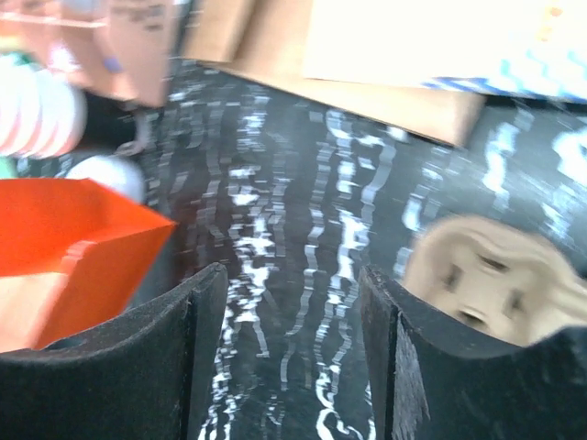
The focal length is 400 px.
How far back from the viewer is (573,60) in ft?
0.797

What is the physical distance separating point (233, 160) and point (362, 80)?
177 millimetres

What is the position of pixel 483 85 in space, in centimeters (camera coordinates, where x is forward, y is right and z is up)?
(26.6, 13.0, 9.2)

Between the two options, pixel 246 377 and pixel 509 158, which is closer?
pixel 509 158

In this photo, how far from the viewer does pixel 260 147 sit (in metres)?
0.418

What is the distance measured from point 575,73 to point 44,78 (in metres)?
0.442

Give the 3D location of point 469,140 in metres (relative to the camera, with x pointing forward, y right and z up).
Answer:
(0.319, 0.144, 0.065)

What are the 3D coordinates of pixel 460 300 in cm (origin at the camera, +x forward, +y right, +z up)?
(30.2, 13.0, -6.2)

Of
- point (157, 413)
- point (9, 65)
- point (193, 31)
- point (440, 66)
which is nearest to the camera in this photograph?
point (157, 413)

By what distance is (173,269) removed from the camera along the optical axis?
0.485 metres

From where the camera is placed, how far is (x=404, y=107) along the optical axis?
0.995 ft

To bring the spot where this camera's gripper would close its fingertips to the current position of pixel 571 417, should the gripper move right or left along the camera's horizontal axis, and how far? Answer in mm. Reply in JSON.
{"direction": "right", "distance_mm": 26}

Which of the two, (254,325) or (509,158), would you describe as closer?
(509,158)

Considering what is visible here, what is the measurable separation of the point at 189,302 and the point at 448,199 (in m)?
0.278

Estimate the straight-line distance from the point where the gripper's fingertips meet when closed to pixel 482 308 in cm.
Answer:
21.0

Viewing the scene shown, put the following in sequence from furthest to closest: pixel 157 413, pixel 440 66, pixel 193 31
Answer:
pixel 193 31, pixel 440 66, pixel 157 413

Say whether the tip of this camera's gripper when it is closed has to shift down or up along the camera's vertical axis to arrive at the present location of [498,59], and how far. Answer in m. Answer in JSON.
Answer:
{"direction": "up", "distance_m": 0.127}

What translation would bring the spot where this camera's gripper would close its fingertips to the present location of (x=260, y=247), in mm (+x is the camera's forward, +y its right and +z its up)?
(274, -34, -11)

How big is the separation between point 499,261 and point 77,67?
493 mm

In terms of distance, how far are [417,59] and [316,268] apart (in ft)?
0.679

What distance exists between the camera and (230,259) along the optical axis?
0.443 metres

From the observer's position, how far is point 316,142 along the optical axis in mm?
386

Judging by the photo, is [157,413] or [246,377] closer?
[157,413]

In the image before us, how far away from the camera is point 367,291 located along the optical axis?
12.3 cm

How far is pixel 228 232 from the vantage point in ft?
1.453

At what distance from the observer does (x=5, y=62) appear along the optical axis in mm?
366

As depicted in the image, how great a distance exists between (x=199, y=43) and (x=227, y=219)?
18.1 cm
